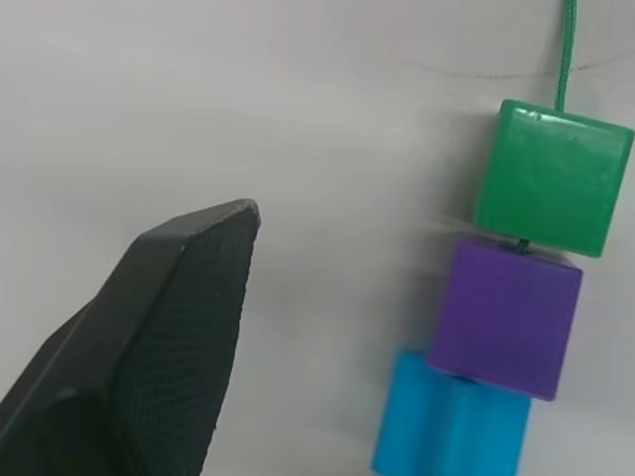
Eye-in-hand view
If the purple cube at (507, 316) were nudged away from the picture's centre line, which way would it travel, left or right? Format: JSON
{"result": "right"}
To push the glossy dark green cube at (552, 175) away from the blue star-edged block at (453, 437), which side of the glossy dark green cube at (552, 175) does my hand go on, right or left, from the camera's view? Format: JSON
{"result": "left"}
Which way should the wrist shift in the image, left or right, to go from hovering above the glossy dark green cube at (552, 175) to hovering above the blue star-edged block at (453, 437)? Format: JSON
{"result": "left"}
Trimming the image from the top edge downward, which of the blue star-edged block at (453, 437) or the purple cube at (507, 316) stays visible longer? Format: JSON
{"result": "the blue star-edged block"}
